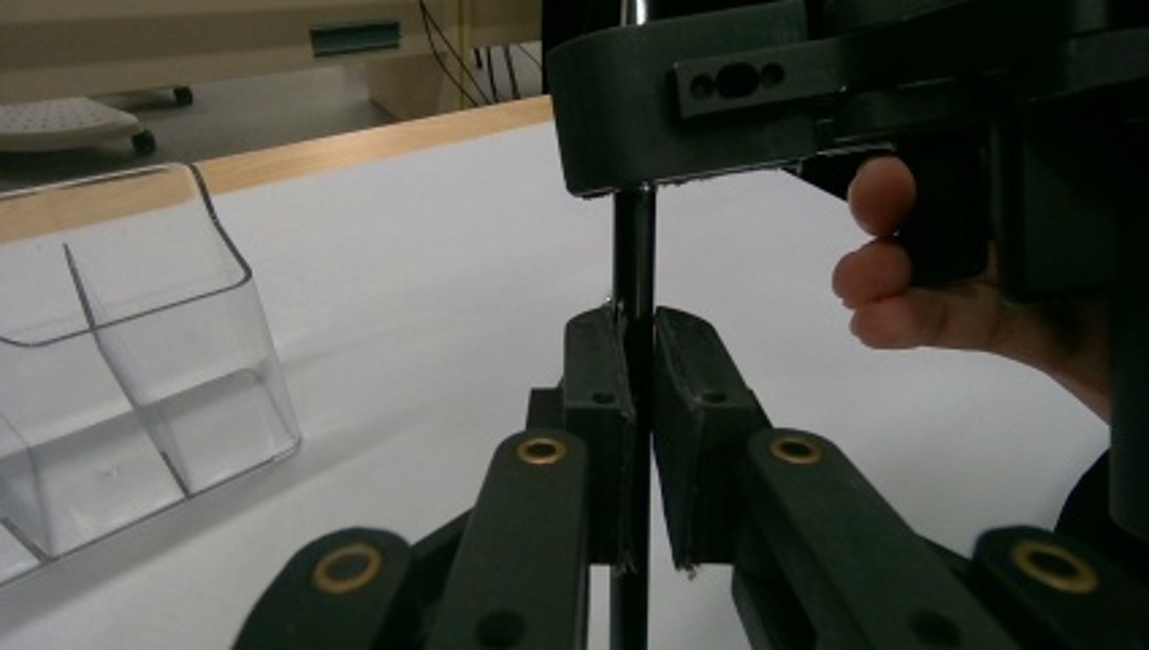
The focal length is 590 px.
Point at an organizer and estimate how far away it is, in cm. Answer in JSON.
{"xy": [144, 402], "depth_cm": 18.2}
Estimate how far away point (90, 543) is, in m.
0.200
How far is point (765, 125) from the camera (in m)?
0.075
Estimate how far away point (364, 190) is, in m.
0.396
